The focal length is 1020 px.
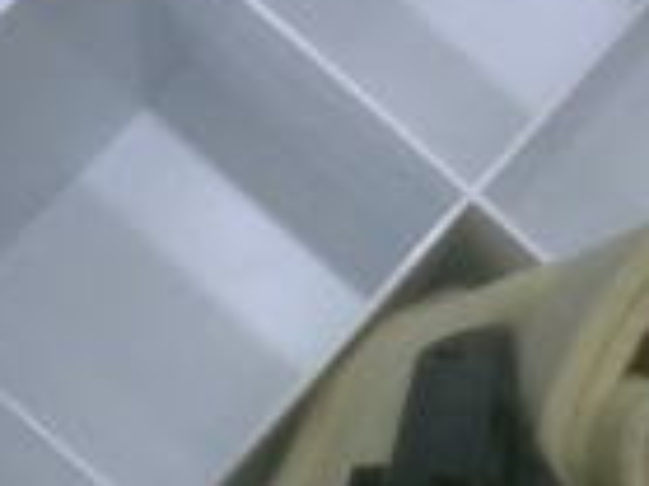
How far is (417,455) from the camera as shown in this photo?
2.98 inches

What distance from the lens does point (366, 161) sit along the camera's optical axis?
16.3cm

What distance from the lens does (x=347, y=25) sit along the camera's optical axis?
202 millimetres

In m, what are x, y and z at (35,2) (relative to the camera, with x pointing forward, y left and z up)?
(0.149, 0.037, 0.032)

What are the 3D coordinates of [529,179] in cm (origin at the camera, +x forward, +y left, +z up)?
(18.2, -3.7, 1.1)

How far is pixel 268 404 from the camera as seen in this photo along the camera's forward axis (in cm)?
18.6

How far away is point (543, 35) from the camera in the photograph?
200mm

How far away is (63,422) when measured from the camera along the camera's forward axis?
18.7 centimetres

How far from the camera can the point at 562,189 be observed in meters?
0.193

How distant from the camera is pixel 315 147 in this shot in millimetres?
180

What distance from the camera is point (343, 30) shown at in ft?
0.663

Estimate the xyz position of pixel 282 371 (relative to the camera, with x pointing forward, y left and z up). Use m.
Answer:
(0.187, 0.007, -0.023)
